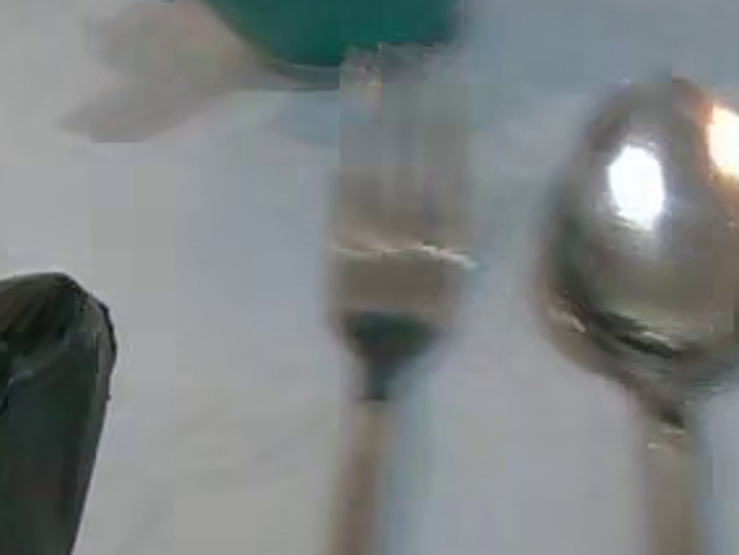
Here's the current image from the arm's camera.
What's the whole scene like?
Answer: A fork stands upright in the middle of the view with a shiny spoon to its right, both on a whitish surface. Part of a green object shows at the top edge, with a soft shadow to its left. A dark, rounded tip, probably a gripper finger, comes in from the lower left, and the image is blurry.
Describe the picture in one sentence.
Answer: A blurry close-up shows a metal fork and a shiny metal spoon side by side on a pale surface, with a green object at the top and a dark object at the left edge.
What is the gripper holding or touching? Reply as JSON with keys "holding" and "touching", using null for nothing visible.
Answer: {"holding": null, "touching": null}
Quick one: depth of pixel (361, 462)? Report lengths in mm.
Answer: Looks like 160 mm.
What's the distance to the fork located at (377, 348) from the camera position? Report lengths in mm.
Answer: The depth is 178 mm.
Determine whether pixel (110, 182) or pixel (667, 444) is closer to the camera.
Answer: Pixel (667, 444), by the look of it.
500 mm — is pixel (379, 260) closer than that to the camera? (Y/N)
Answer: Y
